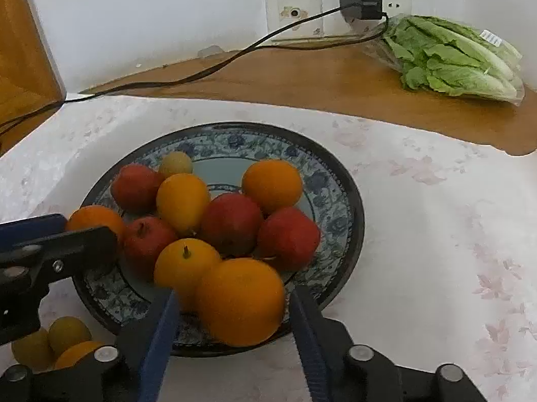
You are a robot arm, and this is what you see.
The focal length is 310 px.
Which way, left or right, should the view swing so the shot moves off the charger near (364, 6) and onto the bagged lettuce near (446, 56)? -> Right.
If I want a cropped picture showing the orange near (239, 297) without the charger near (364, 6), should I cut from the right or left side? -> Right.
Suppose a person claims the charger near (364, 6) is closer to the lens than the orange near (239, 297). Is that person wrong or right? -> Wrong.
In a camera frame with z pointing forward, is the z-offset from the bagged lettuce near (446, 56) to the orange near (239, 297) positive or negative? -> Negative.
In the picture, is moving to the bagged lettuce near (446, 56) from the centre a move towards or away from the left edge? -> Away from.
